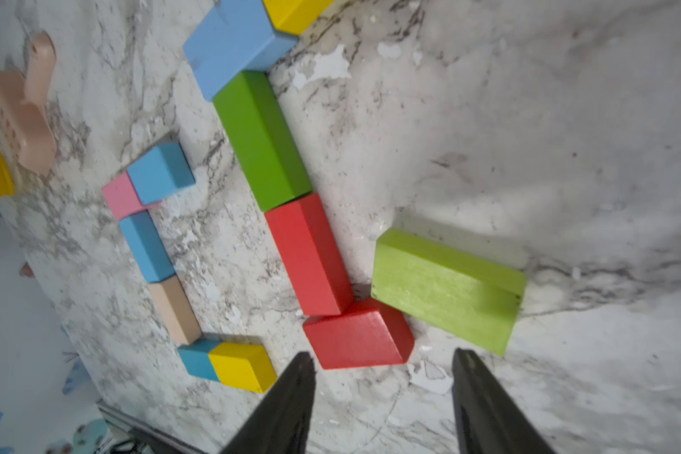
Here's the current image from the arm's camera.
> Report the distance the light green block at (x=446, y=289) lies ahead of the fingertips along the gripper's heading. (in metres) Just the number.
0.027
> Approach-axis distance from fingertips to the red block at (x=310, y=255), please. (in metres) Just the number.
0.058
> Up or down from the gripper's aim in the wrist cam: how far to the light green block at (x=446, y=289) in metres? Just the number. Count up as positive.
0.009
